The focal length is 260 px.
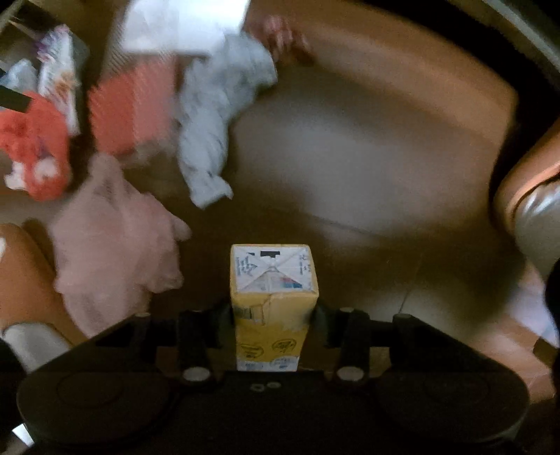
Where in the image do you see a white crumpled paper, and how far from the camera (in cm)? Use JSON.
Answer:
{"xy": [217, 116], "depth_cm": 19.1}

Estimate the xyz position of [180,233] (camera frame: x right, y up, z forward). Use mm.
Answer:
(-85, 5, 220)

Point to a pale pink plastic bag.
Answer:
(116, 245)

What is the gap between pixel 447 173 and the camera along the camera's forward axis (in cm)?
21.0

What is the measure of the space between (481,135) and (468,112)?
2.9cm

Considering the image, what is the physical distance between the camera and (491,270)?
22.6 cm

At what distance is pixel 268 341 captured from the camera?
0.127 m

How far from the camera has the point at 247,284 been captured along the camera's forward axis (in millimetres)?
111

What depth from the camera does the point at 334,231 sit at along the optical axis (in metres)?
0.221

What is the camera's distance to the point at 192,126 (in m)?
0.192

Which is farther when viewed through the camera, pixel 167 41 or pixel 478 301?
pixel 478 301

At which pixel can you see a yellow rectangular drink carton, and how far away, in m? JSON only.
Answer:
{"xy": [273, 294], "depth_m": 0.109}

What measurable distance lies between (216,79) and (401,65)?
17.7 centimetres

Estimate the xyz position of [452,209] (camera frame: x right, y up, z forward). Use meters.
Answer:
(0.176, 0.029, 0.216)

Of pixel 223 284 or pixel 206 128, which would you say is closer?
pixel 206 128

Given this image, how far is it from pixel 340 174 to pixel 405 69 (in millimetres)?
134

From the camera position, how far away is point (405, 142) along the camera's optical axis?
20.6 cm

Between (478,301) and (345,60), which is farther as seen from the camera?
(478,301)

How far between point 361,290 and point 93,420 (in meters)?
0.229

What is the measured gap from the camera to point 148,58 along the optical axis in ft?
0.628
